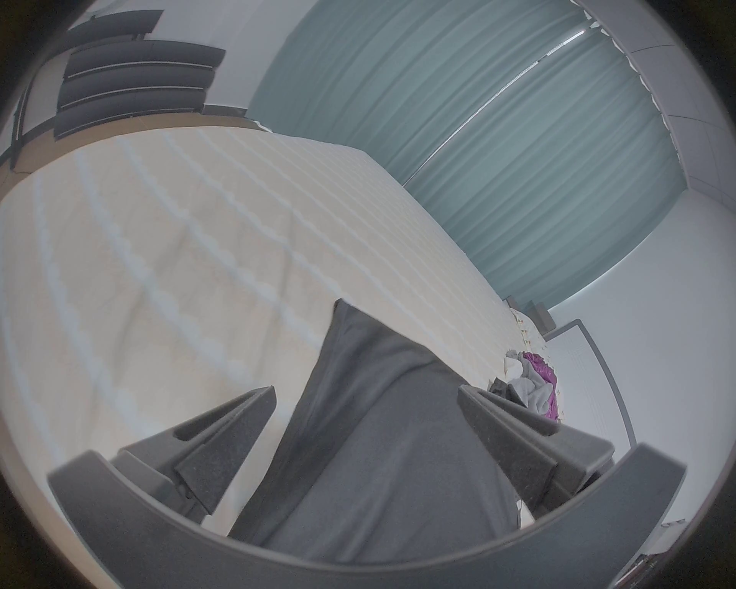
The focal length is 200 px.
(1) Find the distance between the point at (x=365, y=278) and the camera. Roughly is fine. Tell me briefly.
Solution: Around 32 cm.
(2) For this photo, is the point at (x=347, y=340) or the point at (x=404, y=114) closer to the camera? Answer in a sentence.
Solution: The point at (x=347, y=340) is nearer.
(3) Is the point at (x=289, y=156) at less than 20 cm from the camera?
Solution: no
